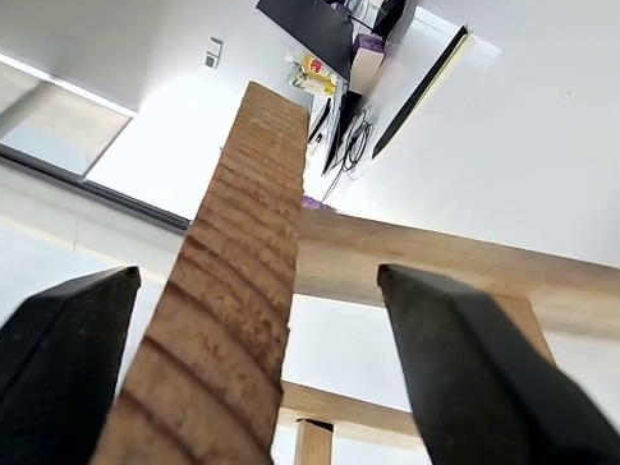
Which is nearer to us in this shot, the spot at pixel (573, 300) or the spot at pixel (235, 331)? the spot at pixel (235, 331)
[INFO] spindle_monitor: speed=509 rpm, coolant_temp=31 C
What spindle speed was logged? 509 rpm
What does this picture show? A tilted close-up view shows a ridged brown piece between two dark, blurry gripper fingers, with wooden bars and a white surface holding some cluttered items behind it.
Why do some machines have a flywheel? A flywheel stores rotational energy and helps keep the machine's speed steady.
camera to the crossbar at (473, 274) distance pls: roughly 0.137 m
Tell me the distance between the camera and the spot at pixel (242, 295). roughly 0.072 m
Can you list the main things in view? Ridged brown piece, dark gripper fingers, wooden bars, cables, white surface
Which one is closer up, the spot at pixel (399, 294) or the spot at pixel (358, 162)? the spot at pixel (399, 294)
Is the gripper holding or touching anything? Possibly the ridged brown piece between its fingers; contact isn't clear
